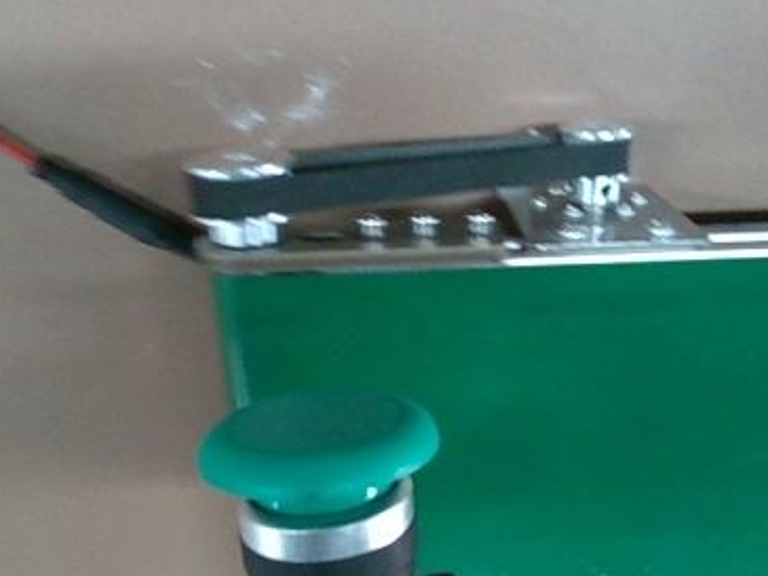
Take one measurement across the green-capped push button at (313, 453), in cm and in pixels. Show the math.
Physical size ~ 3.8 cm
Endpoints: (199, 462), (436, 444)
Size in the image = sqrt((436 - 199)**2 + (462 - 444)**2) = 238 px
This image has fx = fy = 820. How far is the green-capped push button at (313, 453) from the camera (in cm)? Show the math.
Distance from the camera = focal length * physical size / size in the image = 820 * 3.8 / 238 = 13.1 cm
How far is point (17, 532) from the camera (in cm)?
33.2
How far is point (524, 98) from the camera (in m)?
0.26
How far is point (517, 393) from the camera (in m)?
0.23
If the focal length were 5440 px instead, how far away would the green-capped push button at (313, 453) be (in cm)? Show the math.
Distance from the camera = focal length * physical size / size in the image = 5440 * 3.8 / 238 = 86.9 cm
